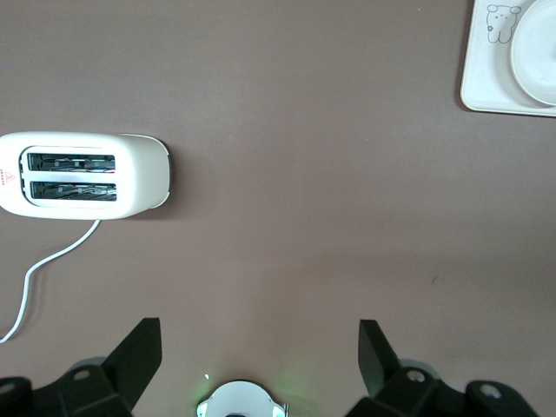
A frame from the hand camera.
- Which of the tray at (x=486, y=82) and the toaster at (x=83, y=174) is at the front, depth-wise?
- The toaster is closest.
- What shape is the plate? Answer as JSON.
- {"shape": "round"}
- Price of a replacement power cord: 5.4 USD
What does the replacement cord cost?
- The replacement cord costs 5.4 USD.
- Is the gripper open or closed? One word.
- Open
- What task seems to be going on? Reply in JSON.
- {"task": "unclear, perhaps preparing toast"}
